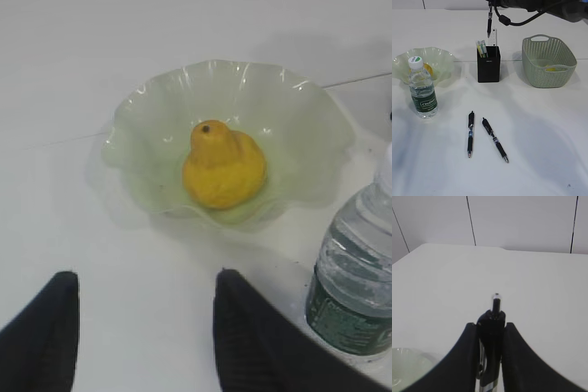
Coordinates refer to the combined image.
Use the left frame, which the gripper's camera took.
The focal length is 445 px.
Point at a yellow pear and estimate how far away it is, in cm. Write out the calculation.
Position in the image: (223, 161)
Edge pixels: (186, 158), (266, 177)
Apparent span = sqrt((266 - 186)^2 + (177 - 158)^2) = 82 px
Physical span: about 7.1 cm
Distance from the camera = focal length * physical span / apparent span = 445 * 7.1 / 82 = 38.5 cm
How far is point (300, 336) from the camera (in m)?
0.086
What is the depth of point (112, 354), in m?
0.341
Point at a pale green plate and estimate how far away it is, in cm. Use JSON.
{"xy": [137, 149], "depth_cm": 45.0}
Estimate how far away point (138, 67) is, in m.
0.590
